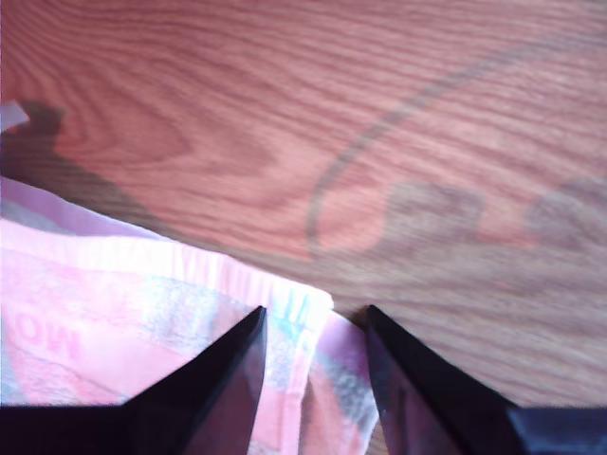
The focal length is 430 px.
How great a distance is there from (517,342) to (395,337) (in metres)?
0.036

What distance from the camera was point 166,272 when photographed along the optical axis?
16.0 cm

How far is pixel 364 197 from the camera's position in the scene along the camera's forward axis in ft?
0.424

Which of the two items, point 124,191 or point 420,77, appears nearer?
point 420,77

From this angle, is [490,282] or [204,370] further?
[490,282]

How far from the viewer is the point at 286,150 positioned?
0.139m

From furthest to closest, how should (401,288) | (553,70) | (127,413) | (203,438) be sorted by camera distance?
(401,288), (553,70), (203,438), (127,413)

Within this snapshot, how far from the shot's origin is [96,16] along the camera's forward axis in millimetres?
170

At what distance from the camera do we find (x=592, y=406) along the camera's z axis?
110 millimetres

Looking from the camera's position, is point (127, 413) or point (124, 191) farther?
point (124, 191)

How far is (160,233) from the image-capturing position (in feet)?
0.561

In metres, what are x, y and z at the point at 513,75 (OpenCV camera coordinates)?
(0.050, -0.038, 0.107)

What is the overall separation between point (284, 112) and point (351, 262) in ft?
0.172

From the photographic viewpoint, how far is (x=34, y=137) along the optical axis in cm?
19.9

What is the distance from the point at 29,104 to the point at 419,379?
0.206 meters

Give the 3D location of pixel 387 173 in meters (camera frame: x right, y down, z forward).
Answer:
(0.023, -0.016, 0.125)

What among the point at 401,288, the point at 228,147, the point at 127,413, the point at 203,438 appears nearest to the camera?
the point at 127,413

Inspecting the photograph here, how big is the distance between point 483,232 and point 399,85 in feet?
0.152

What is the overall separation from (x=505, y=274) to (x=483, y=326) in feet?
0.053

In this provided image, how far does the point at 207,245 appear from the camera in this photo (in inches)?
6.33

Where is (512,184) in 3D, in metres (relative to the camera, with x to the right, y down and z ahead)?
(0.052, -0.012, 0.110)

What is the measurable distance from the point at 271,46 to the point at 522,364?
4.67 inches

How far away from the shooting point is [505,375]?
4.66 inches
